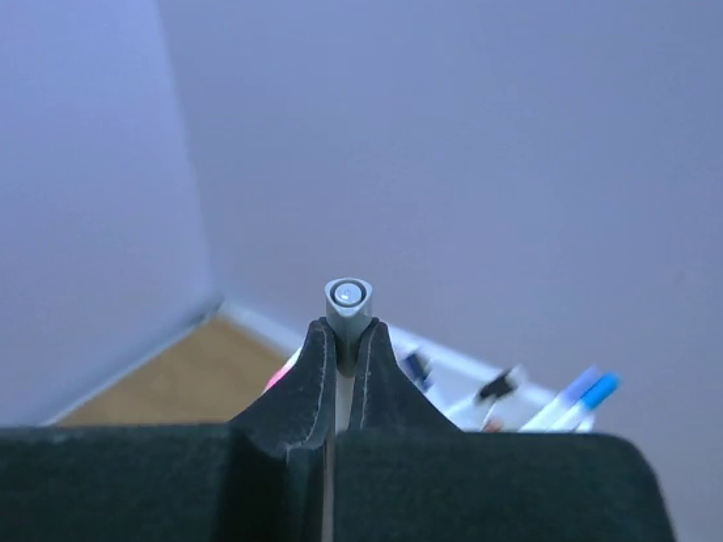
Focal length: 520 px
<question>Work out how far point (718,360) is from the camera's viewpoint. A rough figure will do. Use a full sentence.</question>
<answer>From the lens, point (718,360) is about 0.45 m away.</answer>
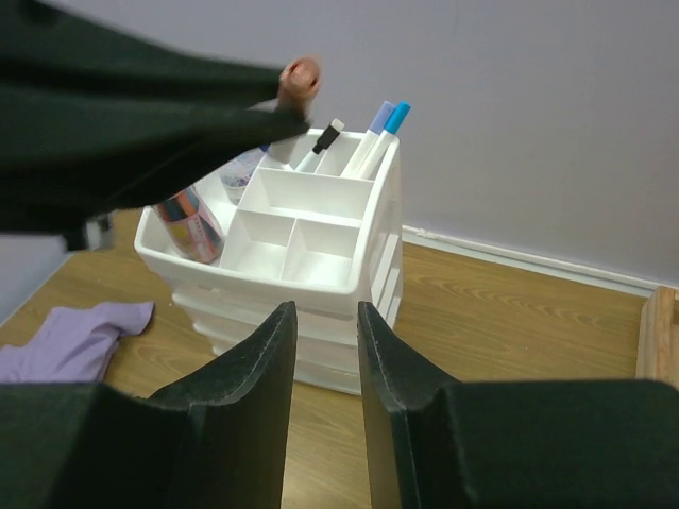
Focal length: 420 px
<question>Work out how far point (40,322) is from the camera's viewpoint. A rough figure will do. Use a full sentence.</question>
<answer>From the lens, point (40,322) is about 0.66 m away.</answer>
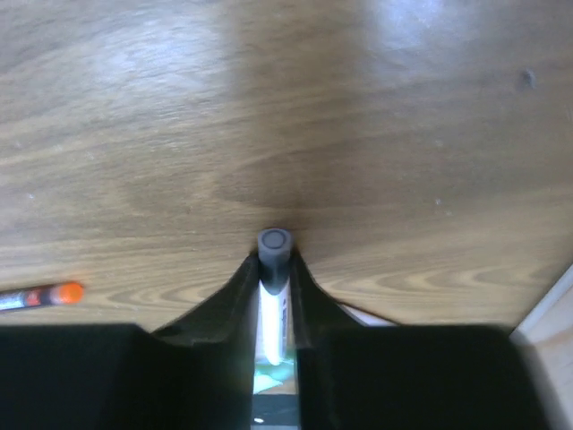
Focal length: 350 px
<question>Work out how far point (67,71) is from the camera's viewpoint. A rough figure will do. Use a full sentence.</question>
<answer>From the lens, point (67,71) is about 0.09 m away.</answer>
